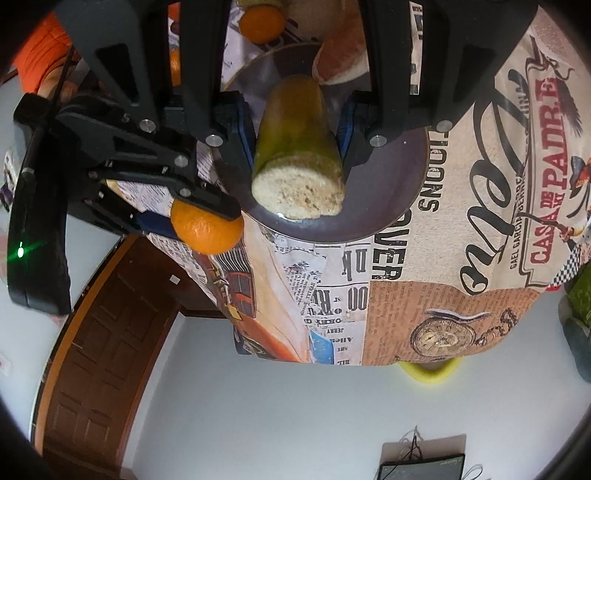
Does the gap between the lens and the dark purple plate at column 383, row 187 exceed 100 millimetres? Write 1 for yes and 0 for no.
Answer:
1
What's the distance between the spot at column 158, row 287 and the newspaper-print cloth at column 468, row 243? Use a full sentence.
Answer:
Going straight from the spot at column 158, row 287 to the newspaper-print cloth at column 468, row 243 covers 2219 millimetres.
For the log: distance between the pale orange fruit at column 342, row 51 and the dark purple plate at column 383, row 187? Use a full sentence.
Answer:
The segment joining the pale orange fruit at column 342, row 51 and the dark purple plate at column 383, row 187 has a length of 126 millimetres.
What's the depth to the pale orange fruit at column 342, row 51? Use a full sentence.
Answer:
The image puts the pale orange fruit at column 342, row 51 at a depth of 100 millimetres.
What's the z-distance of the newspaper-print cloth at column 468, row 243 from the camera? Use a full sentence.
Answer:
The camera is separated from the newspaper-print cloth at column 468, row 243 by 212 millimetres.
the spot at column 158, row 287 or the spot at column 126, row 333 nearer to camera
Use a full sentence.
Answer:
Between the spot at column 158, row 287 and the spot at column 126, row 333, the lens is nearest to the spot at column 126, row 333.
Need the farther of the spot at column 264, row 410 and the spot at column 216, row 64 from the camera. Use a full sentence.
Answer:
Of the spot at column 264, row 410 and the spot at column 216, row 64, the one with the larger depth is the spot at column 264, row 410.
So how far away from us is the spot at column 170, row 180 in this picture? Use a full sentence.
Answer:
The camera is separated from the spot at column 170, row 180 by 105 millimetres.
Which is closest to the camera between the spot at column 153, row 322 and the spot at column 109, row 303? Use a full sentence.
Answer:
Looking at the spot at column 153, row 322 and the spot at column 109, row 303, the camera sits closer to the spot at column 109, row 303.
